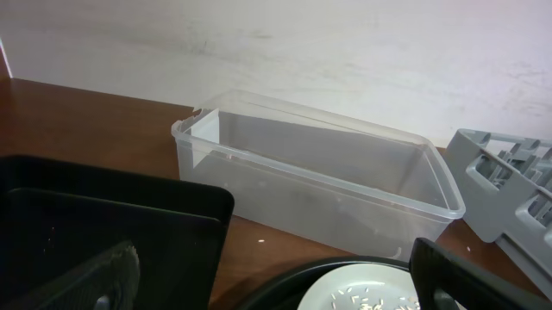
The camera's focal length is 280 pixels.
What is the depth value of the surface at column 228, row 49? Measure in cm. Format: JSON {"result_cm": 55.0}
Tell me the distance from the camera to the surface at column 443, row 77. Measure in cm. Format: JSON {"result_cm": 57.4}
If I'm looking through this camera, how far away is the surface at column 119, row 198? Measure in cm. Format: JSON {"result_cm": 32.3}
Estimate the true distance between the surface at column 310, row 39 and the surface at column 119, row 198. Measure in cm. Format: JSON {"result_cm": 42.9}
Where along the depth axis is the surface at column 360, row 102, counting from the camera? Measure in cm. Format: JSON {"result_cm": 60.2}
am i right that the surface at column 470, row 189 is further from camera than the surface at column 215, row 90
Format: JSON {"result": false}
